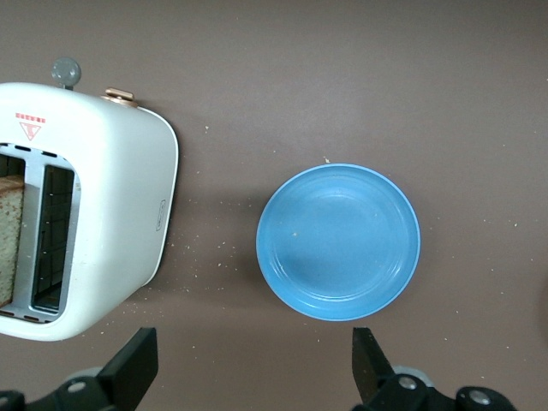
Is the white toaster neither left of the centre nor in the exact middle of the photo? no
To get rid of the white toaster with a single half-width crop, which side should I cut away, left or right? left
